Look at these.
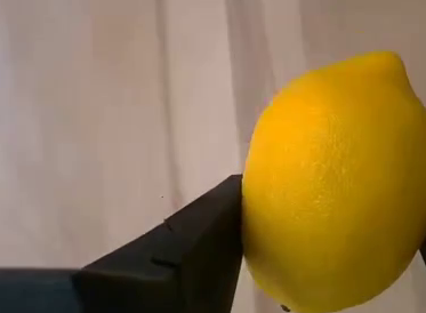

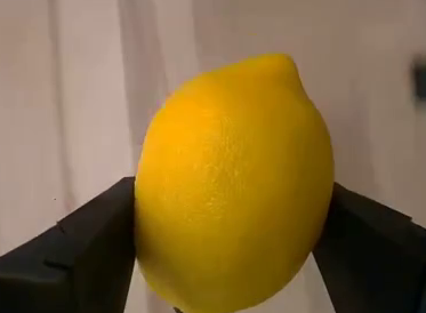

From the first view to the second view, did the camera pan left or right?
right
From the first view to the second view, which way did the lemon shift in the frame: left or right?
left
